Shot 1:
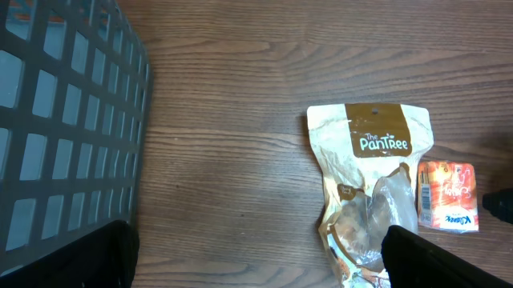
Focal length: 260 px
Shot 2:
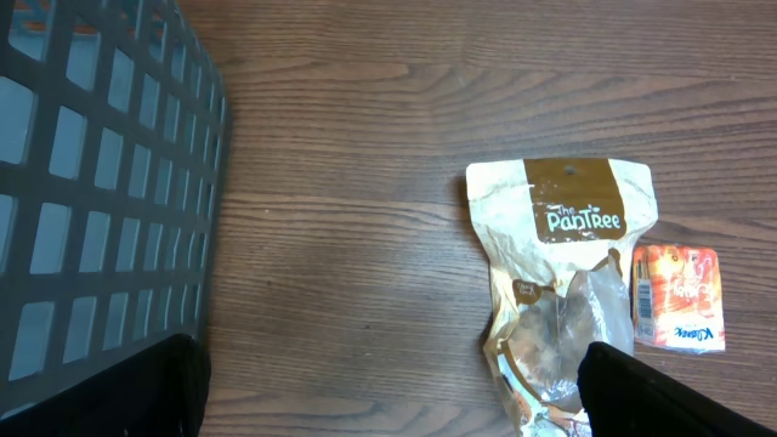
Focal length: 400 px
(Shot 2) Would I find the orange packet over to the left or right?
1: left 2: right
2
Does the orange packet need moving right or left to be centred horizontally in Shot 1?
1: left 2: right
1
